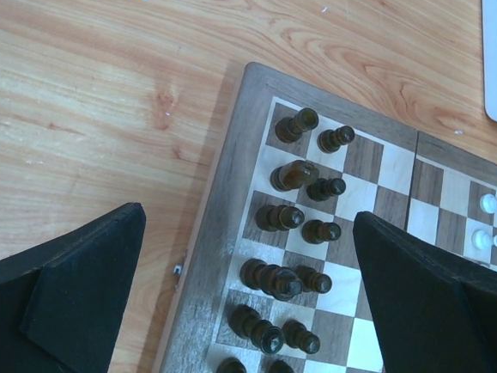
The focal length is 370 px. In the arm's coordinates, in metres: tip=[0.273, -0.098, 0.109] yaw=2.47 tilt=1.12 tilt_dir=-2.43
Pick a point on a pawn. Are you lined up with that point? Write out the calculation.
Pawn: at (333, 138)
Where the gripper would land if lowered straight down: (201, 226)
Offset right in the image ≈ 0.078 m
Offset up in the image ≈ 0.057 m
Image right, in the arm's axes = (cos(yaw), sin(yaw)) = (cos(2.47), sin(2.47)) = (-0.783, 0.622)
Image up, in the arm's axes = (-sin(yaw), cos(yaw)) = (-0.622, -0.783)
Move = offset right · image right + offset up · image up = 0.078 · (-0.783, 0.622) + 0.057 · (-0.622, -0.783) = (-0.097, 0.004) m
New position = tip + move = (0.273, -0.098) + (-0.097, 0.004) = (0.176, -0.094) m
Distance to move = √((-0.097)² + 0.004²) = 0.097 m
Lined up (within 0.02 m)? 0.097 ≥ 0.02, so no
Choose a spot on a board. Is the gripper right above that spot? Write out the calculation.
Board: at (416, 181)
Where the gripper would land if lowered straight down: (201, 226)
Offset right in the image ≈ 0.161 m
Offset up in the image ≈ 0.039 m
Image right, in the arm's axes = (cos(yaw), sin(yaw)) = (cos(2.47), sin(2.47)) = (-0.783, 0.622)
Image up, in the arm's axes = (-sin(yaw), cos(yaw)) = (-0.622, -0.783)
Move = offset right · image right + offset up · image up = 0.161 · (-0.783, 0.622) + 0.039 · (-0.622, -0.783) = (-0.150, 0.070) m
New position = tip + move = (0.273, -0.098) + (-0.150, 0.070) = (0.123, -0.028) m
Distance to move = √((-0.150)² + 0.070²) = 0.166 m
Lined up (within 0.02 m)? 0.166 ≥ 0.02, so no
